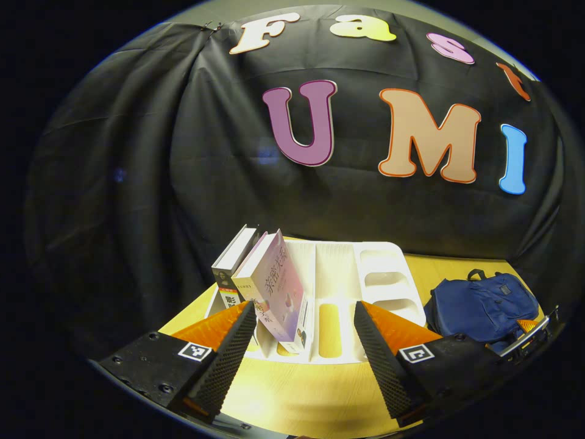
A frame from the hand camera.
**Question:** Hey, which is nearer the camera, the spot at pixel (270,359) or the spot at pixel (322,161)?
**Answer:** the spot at pixel (270,359)

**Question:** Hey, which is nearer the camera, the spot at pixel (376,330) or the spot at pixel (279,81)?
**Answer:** the spot at pixel (376,330)

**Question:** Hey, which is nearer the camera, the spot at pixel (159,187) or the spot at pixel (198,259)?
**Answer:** the spot at pixel (159,187)

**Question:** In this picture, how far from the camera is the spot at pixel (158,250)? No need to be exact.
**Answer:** 59 cm

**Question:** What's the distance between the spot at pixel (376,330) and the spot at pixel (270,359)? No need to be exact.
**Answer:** 30 cm

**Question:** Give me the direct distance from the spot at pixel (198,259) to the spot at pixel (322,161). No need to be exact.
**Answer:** 65 cm

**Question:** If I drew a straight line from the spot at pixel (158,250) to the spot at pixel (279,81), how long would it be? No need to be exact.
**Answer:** 77 cm

